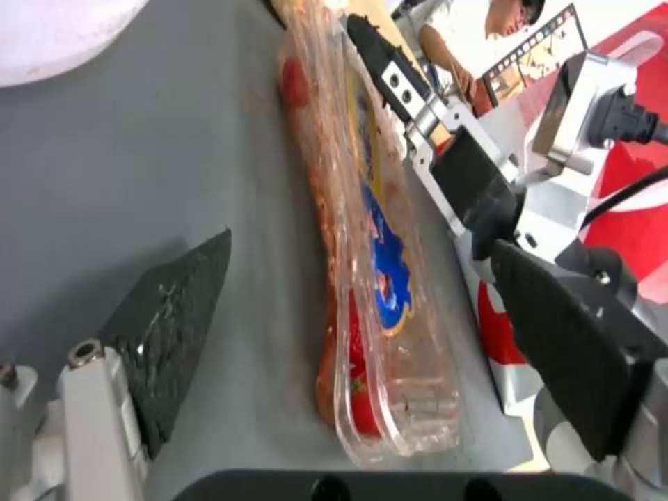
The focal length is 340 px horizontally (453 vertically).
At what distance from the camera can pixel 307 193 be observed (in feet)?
0.65

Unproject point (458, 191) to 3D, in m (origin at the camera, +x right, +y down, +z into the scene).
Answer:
(0.071, -0.026, 0.193)

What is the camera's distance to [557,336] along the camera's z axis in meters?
0.09

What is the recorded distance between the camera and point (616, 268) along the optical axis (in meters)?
0.19

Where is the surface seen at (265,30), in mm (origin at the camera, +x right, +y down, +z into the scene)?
(-46, -112, 226)

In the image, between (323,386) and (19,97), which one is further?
(323,386)

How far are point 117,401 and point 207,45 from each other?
147mm

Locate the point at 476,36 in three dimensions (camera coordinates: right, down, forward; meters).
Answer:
(0.850, -0.964, 2.004)

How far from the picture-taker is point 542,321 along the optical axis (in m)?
0.10

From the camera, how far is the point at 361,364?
0.481 ft

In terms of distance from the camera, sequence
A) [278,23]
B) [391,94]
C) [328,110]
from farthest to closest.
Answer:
[278,23] > [391,94] > [328,110]

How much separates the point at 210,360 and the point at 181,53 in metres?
0.11

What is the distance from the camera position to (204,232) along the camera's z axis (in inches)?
5.13

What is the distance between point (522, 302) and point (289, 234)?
107mm

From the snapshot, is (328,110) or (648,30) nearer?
(328,110)

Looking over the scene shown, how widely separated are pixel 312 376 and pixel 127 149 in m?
0.10

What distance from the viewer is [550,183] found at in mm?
186

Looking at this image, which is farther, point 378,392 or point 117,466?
point 378,392

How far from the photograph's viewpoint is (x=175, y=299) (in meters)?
0.09

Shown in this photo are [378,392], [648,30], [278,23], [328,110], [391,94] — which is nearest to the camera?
[378,392]

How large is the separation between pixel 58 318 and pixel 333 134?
12.5cm

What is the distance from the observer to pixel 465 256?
0.42 m

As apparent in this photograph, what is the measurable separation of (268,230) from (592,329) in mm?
124
